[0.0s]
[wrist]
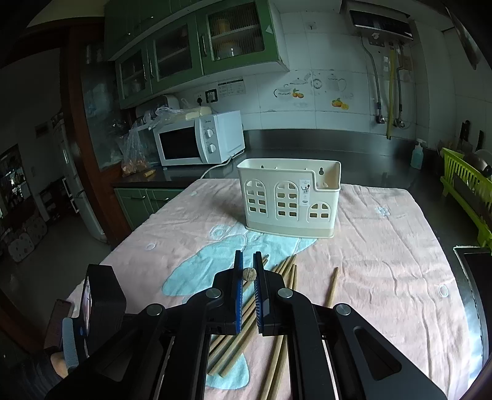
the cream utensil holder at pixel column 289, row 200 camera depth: 34.0 centimetres
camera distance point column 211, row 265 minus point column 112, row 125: -71.1 centimetres
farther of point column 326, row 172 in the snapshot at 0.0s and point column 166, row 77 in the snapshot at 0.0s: point column 166, row 77 in the snapshot at 0.0s
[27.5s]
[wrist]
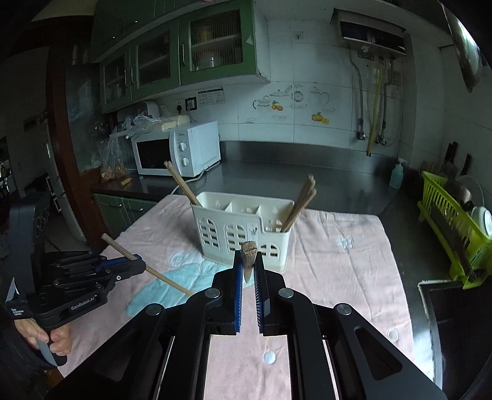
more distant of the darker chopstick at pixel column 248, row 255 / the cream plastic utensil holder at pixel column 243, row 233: the cream plastic utensil holder
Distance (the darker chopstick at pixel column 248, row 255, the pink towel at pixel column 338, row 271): 33.4 centimetres
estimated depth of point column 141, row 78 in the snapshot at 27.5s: 73.7 centimetres
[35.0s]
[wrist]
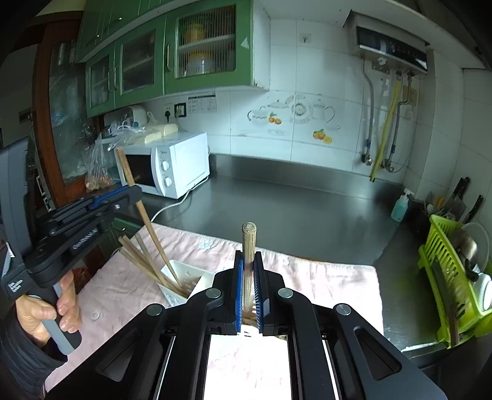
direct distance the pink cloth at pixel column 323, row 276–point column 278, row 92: 80.0 centimetres
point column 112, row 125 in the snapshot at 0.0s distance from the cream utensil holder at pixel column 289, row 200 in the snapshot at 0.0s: 141.5 centimetres
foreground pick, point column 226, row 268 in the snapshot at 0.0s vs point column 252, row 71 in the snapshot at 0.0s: point column 226, row 268 in the snapshot at 0.0s
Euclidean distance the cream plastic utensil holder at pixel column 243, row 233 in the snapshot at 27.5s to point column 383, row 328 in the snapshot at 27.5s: 33.2 centimetres
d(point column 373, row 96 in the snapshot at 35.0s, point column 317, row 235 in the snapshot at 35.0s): 70.9 centimetres
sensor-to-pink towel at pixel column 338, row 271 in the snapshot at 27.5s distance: 36.3 centimetres
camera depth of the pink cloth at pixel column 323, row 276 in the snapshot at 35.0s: 45.2 centimetres
